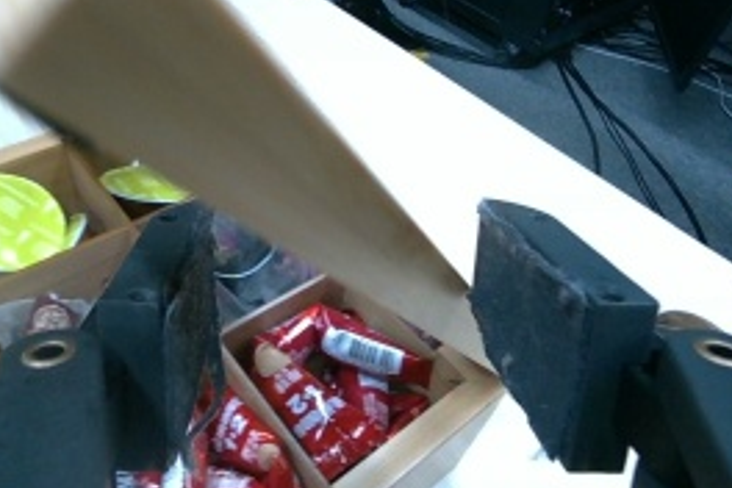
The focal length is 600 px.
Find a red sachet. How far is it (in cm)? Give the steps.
Location: (336, 433)
Edges: (255, 356), (357, 458)
Size in the image = sqrt((357 - 255)^2 + (458 - 356)^2) = 144 px
True size: about 5.2 cm
Depth = focal length * true size / size in the image = 600 * 5.2 / 144 = 21.7 cm
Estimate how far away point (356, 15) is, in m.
1.715
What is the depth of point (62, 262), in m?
0.250
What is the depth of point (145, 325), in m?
0.064
